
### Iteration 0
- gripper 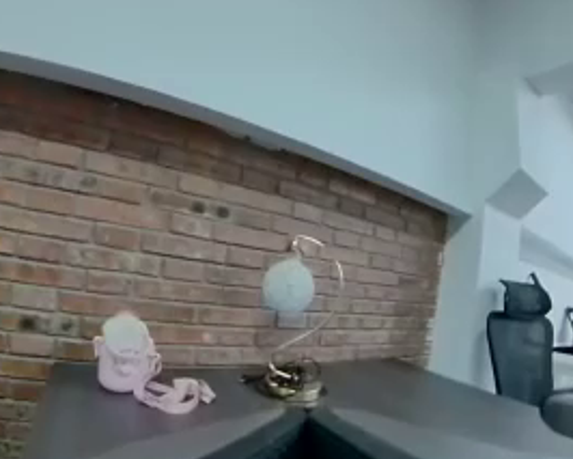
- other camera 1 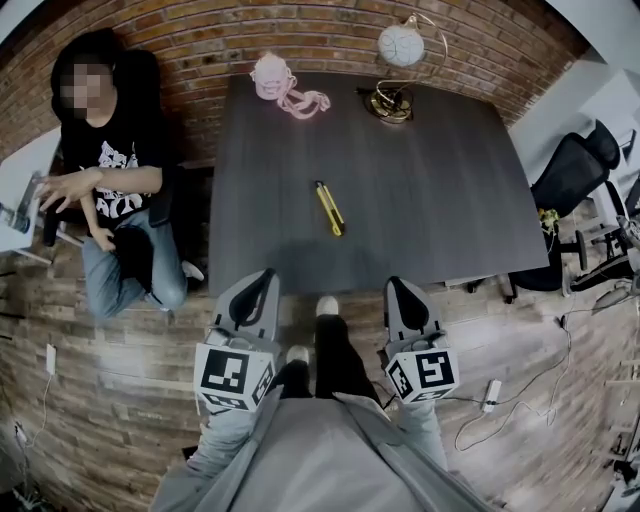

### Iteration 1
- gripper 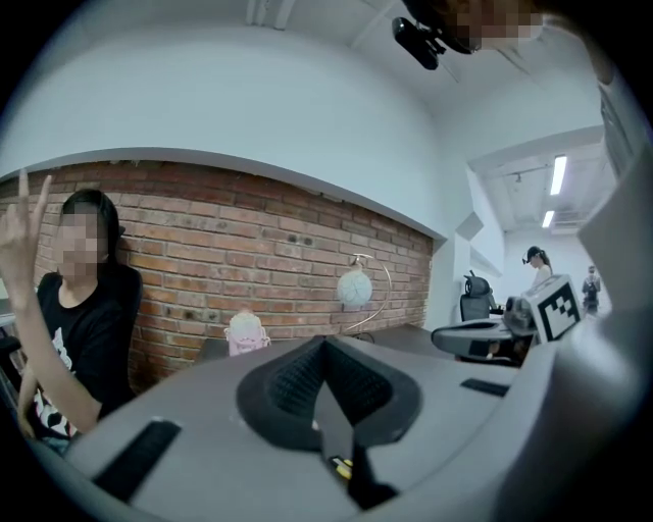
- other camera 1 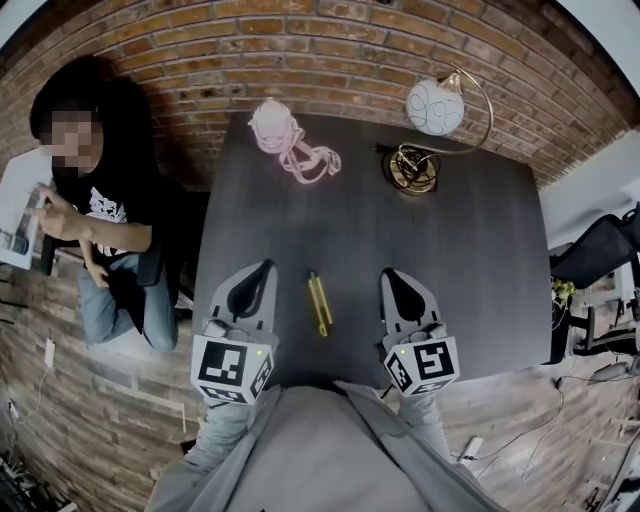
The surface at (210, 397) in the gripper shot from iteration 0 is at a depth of 637 mm.
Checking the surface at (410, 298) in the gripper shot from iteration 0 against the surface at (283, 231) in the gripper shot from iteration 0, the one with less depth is the surface at (283, 231) in the gripper shot from iteration 0.
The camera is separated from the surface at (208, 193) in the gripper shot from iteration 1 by 481 mm.
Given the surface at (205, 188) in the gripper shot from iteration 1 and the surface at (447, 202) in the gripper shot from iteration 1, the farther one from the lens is the surface at (447, 202) in the gripper shot from iteration 1.
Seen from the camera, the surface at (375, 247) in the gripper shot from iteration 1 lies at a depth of 838 mm.
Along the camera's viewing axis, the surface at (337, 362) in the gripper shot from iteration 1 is 89 mm out.
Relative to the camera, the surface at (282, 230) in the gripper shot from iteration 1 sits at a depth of 614 mm.
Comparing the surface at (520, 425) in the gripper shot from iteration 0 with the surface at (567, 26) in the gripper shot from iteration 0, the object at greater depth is the surface at (567, 26) in the gripper shot from iteration 0.
